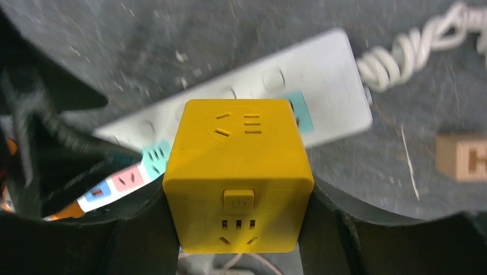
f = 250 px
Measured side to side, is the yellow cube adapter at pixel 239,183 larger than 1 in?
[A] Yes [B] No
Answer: [A] Yes
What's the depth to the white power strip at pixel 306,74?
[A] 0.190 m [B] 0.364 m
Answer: [A] 0.190 m
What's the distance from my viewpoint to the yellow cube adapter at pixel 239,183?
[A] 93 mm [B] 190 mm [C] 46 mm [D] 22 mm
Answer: [A] 93 mm
